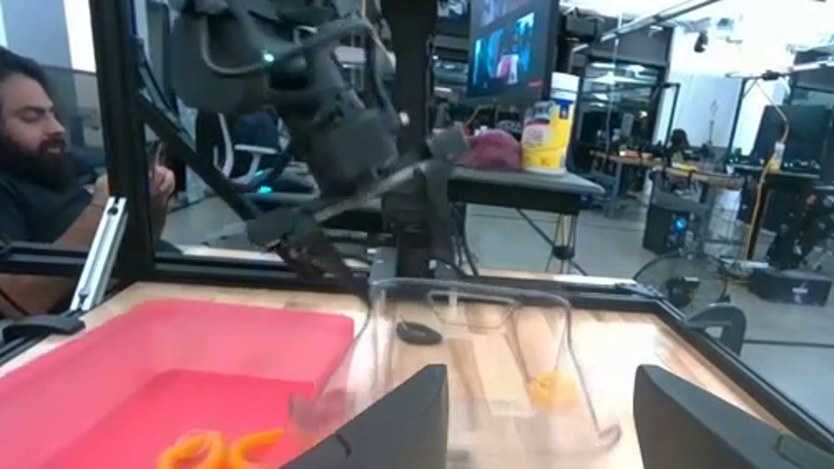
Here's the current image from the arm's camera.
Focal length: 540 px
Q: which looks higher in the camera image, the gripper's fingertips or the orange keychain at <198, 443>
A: the gripper's fingertips
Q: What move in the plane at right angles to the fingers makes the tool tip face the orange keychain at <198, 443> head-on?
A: left by 22.8 centimetres and down by 18.2 centimetres
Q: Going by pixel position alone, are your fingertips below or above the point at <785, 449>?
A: above
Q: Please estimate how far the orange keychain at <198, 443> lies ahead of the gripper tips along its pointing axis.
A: 23.1 centimetres
